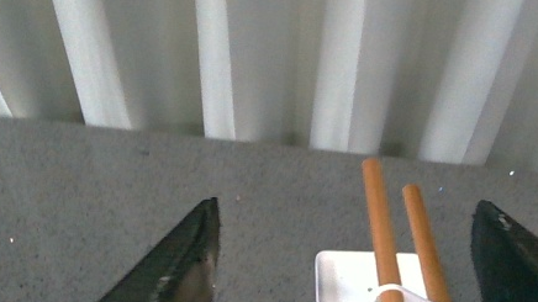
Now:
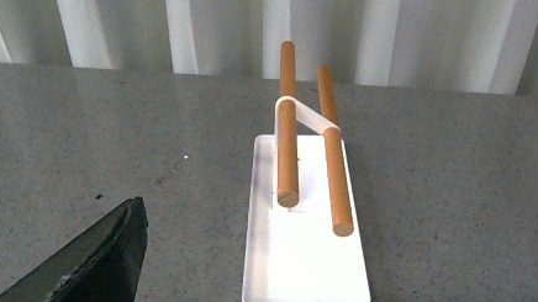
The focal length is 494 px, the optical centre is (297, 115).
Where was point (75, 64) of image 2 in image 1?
[88, 122]
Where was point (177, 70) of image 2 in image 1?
[209, 134]
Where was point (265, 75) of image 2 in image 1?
[316, 144]
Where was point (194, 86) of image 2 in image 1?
[232, 161]
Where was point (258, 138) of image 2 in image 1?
[319, 255]
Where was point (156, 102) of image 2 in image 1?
[187, 187]
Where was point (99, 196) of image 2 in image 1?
out of view
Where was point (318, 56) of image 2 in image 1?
[382, 128]
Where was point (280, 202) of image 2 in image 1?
out of view
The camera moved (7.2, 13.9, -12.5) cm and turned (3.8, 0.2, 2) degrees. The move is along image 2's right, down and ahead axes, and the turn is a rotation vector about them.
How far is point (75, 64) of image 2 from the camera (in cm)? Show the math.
Same point in image 1: (88, 122)
Lens distortion: small
Corrected for the turn = (88, 122) rotated by (-3.8, -0.2, -2) degrees = (86, 162)
Disparity in y = 162 - 64 = 98 px
Pixels from centre = 162 - 115 = 47 px
Depth = (focal length * move down - pixels from centre * move ahead) / disparity = (494 * 13.9 - 47 * (-12.5)) / 98 = (6866.6 - (-587.5)) / 98 = 7454.1 / 98 = 76.1 cm
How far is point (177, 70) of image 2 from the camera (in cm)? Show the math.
Same point in image 1: (209, 134)
Lens distortion: small
Corrected for the turn = (209, 134) rotated by (-3.8, -0.2, -2) degrees = (208, 170)
Disparity in y = 170 - 70 = 100 px
Pixels from centre = 170 - 115 = 55 px
Depth = (focal length * move down - pixels from centre * move ahead) / disparity = (494 * 13.9 - 55 * (-12.5)) / 100 = (6866.6 - (-687.5)) / 100 = 7554.1 / 100 = 75.5 cm
